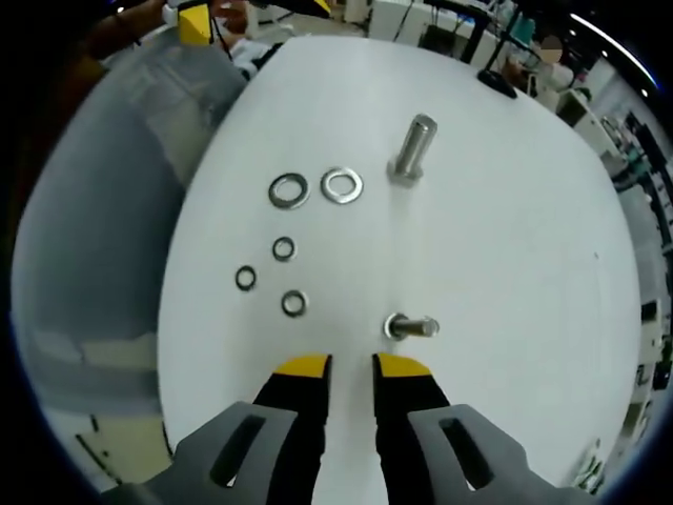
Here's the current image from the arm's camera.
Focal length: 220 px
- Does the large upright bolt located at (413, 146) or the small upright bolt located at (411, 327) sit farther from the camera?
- The large upright bolt is further.
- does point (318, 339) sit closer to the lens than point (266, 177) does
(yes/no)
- Yes.
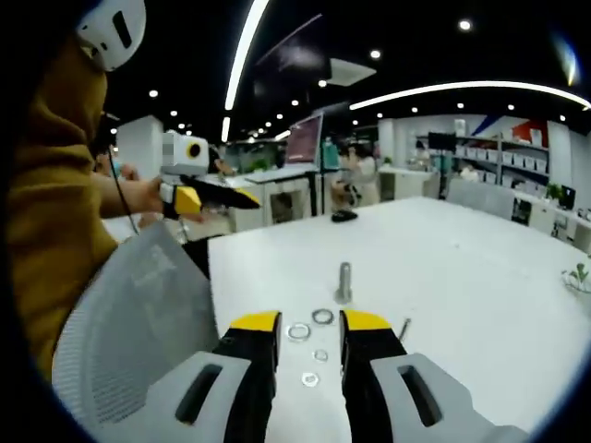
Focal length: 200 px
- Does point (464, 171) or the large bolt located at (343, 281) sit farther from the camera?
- Point (464, 171) is further.
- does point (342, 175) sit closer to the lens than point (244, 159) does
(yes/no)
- Yes.
